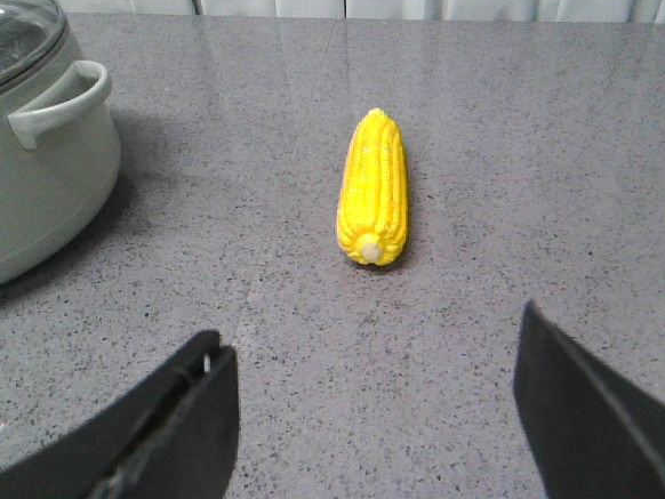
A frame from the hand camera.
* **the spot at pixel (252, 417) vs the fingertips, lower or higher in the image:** lower
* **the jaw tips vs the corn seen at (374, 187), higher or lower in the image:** lower
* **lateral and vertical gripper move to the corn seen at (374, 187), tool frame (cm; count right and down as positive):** 0.3, 5.1
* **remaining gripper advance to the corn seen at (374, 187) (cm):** 27.4
